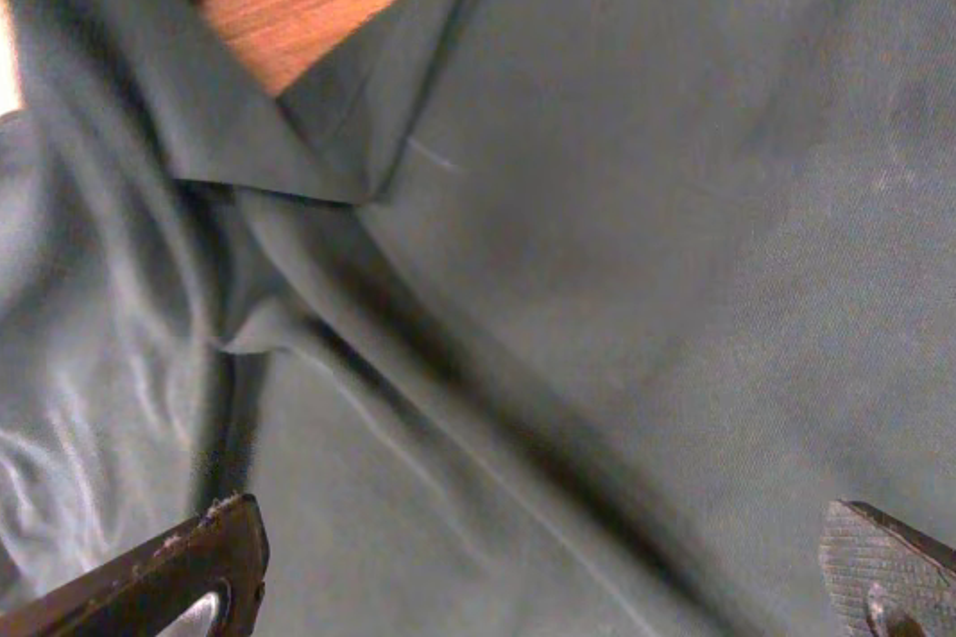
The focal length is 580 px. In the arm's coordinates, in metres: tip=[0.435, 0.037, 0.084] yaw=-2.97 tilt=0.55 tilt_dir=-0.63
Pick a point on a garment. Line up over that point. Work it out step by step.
Garment: at (620, 280)
Spot straight below the gripper: (677, 414)
Error right in the image ≈ -0.019 m
Error up in the image ≈ 0.042 m
Image right, in the arm's axes = (cos(yaw), sin(yaw)) = (cos(-2.97), sin(-2.97)) = (-0.985, -0.171)
Image up, in the arm's axes = (-sin(yaw), cos(yaw)) = (0.171, -0.985)
Move = error right × image right + error up × image up = -0.019 × (-0.985, -0.171) + 0.042 × (0.171, -0.985) = (0.026, -0.038) m
New position = tip + move = (0.435, 0.037) + (0.026, -0.038) = (0.461, -0.001) m
Distance to move = √(0.026² + (-0.038)²) = 0.046 m
Lined up already (within 0.02 m)? 0.046 ≥ 0.02, so no
